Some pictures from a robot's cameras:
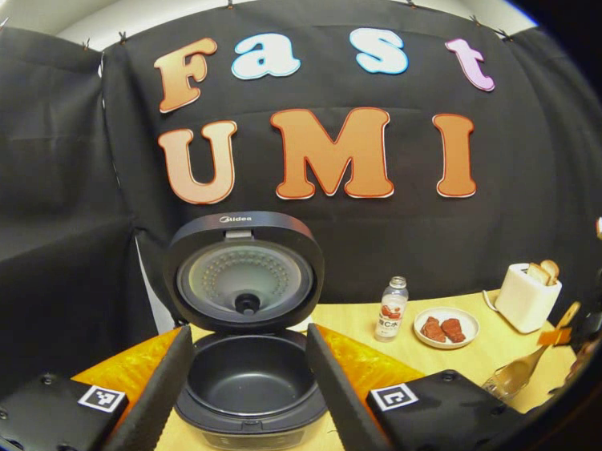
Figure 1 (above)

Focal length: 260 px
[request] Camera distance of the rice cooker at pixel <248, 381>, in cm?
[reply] Roughly 40.1 cm.
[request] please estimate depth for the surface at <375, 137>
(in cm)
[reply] Roughly 68.3 cm.
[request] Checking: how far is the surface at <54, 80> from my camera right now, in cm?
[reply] Roughly 46.4 cm.
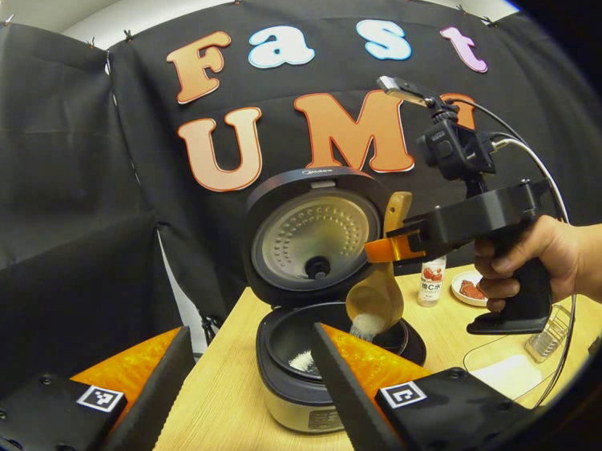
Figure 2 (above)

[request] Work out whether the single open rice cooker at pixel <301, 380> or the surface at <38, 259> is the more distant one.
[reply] The surface at <38, 259>.
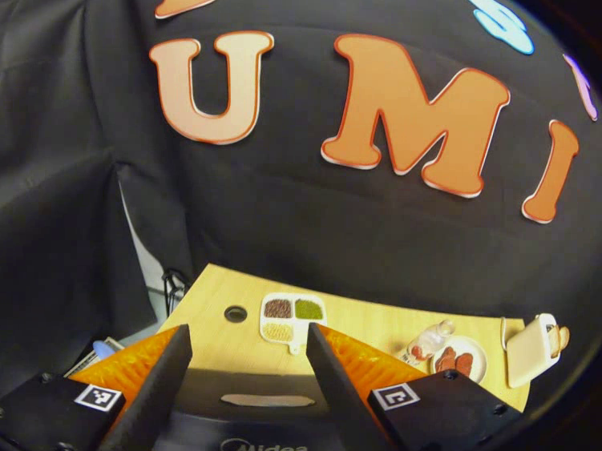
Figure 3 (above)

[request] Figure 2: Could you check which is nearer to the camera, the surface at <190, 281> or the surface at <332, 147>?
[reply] The surface at <332, 147>.
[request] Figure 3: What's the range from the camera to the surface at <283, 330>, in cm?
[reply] Roughly 52.8 cm.
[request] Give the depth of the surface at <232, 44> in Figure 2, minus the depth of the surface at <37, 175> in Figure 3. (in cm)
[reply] 31.4 cm.
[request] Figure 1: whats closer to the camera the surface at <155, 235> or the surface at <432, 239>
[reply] The surface at <432, 239>.
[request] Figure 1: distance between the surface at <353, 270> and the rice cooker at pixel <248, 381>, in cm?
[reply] Roughly 51.0 cm.
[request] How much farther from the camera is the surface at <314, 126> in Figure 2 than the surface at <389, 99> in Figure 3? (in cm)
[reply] 34.7 cm.
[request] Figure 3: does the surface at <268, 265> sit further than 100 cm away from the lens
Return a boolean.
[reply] False
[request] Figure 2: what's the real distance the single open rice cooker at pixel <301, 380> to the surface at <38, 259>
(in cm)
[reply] Roughly 70.0 cm.
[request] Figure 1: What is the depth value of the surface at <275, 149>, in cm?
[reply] Roughly 73.7 cm.
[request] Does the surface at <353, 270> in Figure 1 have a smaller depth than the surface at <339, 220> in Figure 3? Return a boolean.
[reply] False
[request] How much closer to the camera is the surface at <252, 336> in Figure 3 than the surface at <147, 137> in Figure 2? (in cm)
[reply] 31.2 cm.
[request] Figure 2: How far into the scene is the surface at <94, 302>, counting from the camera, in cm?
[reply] Roughly 56.3 cm.
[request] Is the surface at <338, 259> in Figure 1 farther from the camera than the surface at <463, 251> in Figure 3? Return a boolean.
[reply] True
